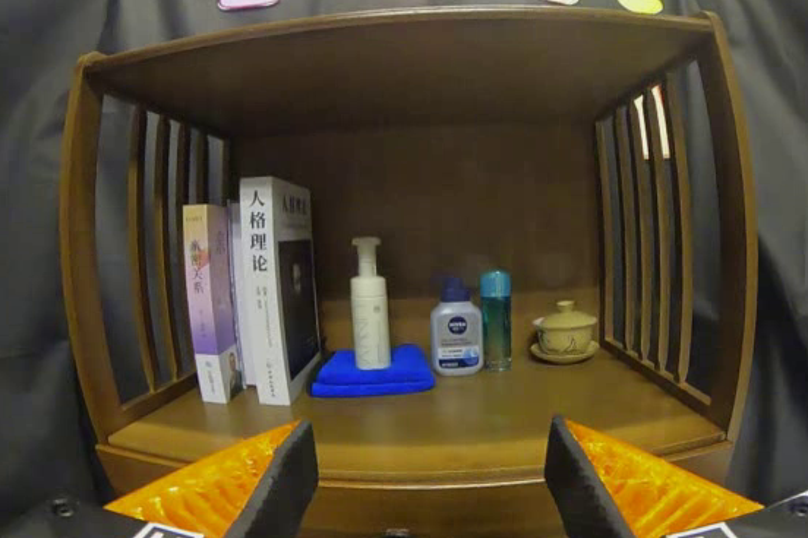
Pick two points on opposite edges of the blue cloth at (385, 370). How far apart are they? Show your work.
Actual size ≈ 12.2 cm
Opposite edges: (317, 375), (429, 367)
Size in the image = √((429 − 317)² + (375 − 367)²) = 112 px
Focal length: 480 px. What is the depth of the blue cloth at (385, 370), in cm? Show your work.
Distance = focal length × actual size ÷ size in the image = 480 × 12.2 ÷ 112 = 52.3 cm
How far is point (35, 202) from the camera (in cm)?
68.3
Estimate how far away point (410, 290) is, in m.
0.644
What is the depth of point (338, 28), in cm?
32.5
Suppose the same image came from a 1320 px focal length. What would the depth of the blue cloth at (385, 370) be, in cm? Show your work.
Distance = focal length × actual size ÷ size in the image = 1320 × 12.2 ÷ 112 = 143.8 cm
